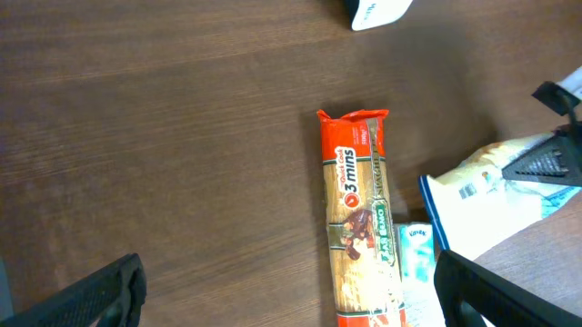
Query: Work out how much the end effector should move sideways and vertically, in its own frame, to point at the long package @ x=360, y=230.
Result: right 82 mm; down 153 mm
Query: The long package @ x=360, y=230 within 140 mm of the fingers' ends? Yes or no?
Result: no
